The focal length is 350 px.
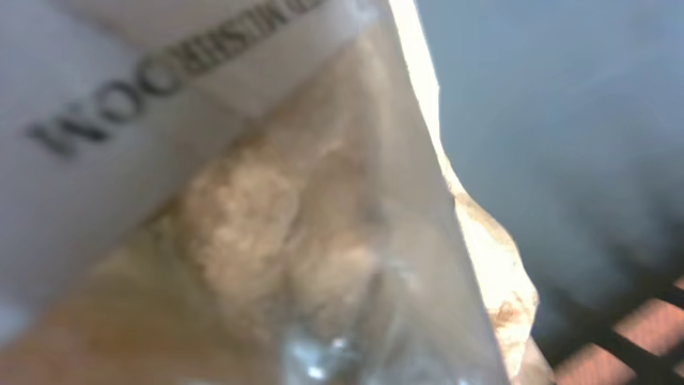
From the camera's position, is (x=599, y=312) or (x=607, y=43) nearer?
(x=607, y=43)

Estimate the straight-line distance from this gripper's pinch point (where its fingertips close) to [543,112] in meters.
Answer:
0.104

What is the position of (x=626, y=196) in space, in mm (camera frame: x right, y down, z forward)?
(122, 1, 148)

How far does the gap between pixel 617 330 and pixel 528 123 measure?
95mm

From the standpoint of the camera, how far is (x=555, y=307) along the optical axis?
0.150 m

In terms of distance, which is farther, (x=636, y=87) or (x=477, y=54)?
(x=636, y=87)

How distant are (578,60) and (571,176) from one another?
0.145ft

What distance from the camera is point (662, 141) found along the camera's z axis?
147 millimetres

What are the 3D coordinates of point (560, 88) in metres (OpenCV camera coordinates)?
(0.080, -0.039, 0.128)

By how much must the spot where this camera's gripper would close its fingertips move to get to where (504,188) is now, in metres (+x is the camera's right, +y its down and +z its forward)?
(0.062, -0.036, 0.036)

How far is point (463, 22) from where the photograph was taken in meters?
0.111

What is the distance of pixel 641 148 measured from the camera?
14.5cm

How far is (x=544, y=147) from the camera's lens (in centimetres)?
13.2

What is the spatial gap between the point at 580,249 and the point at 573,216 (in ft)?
0.055

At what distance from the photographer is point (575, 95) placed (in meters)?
0.130

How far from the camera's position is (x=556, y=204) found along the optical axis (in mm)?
140

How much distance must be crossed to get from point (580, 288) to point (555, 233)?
32mm

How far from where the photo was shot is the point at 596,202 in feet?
0.476

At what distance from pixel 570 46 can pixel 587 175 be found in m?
0.052

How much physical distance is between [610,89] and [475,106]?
0.061 m

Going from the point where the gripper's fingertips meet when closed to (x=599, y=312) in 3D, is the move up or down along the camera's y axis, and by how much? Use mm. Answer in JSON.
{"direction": "down", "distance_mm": 18}

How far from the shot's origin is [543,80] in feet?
0.410

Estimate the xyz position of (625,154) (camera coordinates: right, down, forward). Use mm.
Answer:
(118, -16, 143)
